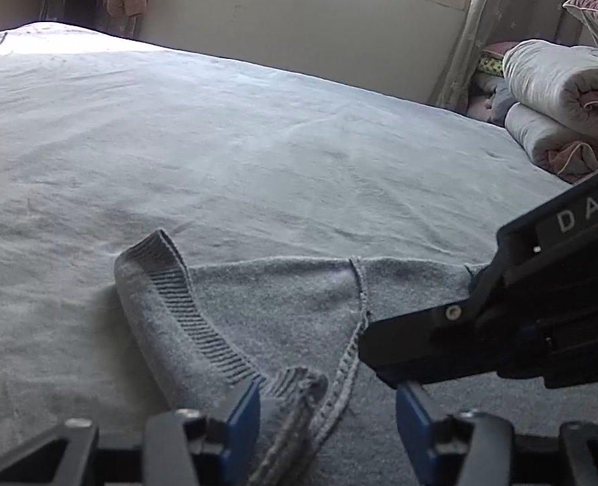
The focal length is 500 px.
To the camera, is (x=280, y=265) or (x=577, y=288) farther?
(x=280, y=265)

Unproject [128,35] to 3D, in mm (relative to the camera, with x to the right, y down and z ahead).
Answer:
(-828, -1003, 2172)

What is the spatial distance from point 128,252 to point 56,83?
0.575 meters

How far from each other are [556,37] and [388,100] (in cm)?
140.3

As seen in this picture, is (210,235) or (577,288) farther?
(210,235)

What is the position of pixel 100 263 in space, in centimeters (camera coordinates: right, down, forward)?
(-11.1, 1.0, 26.3)

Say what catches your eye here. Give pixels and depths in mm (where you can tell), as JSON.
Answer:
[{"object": "cuff", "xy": [290, 428]}, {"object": "wide grey-blue bedsheet", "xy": [65, 150], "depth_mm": 411}]

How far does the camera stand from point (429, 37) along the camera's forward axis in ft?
7.125

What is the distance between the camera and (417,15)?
7.032 feet

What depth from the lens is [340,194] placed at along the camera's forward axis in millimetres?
464

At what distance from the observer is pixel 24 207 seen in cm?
30.0

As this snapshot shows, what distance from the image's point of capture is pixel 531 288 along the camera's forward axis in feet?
0.395

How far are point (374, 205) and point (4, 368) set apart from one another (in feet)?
1.156

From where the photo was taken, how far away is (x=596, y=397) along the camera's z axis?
0.782 feet

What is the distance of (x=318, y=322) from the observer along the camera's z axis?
0.827 ft

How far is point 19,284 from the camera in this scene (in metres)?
0.226

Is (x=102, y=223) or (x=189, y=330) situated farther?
(x=102, y=223)

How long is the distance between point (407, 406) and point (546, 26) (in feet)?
8.117
